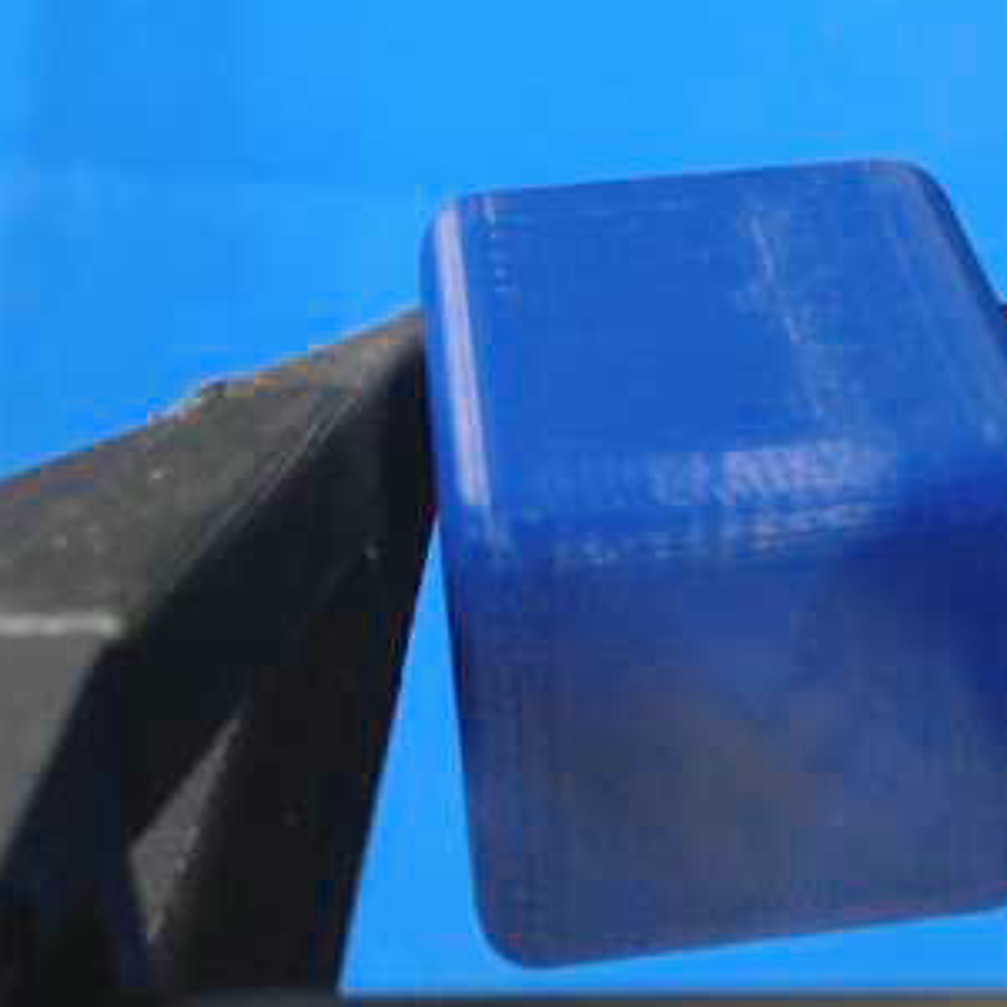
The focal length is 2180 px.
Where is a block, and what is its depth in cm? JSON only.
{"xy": [730, 577], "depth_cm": 11.2}
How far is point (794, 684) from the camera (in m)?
0.116
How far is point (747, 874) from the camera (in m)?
0.124
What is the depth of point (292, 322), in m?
0.525
